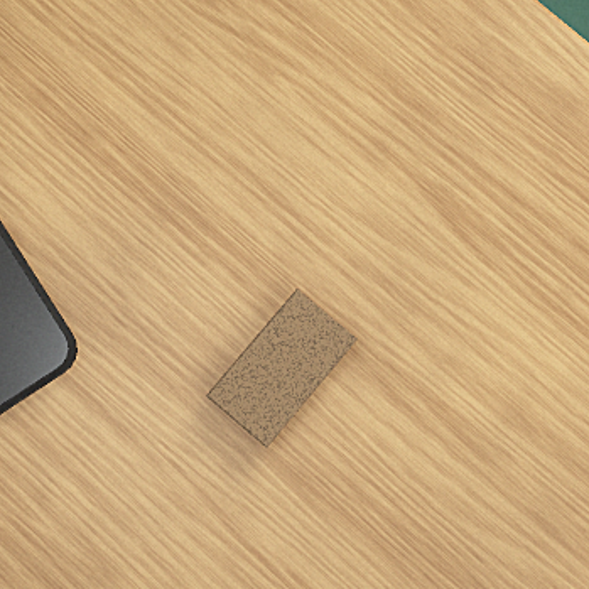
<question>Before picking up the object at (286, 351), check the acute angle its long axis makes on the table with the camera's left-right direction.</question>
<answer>50 degrees</answer>
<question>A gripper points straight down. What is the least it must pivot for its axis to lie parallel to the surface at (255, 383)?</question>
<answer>90 degrees</answer>
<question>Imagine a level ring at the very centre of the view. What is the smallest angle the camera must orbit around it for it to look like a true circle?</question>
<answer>7 degrees</answer>
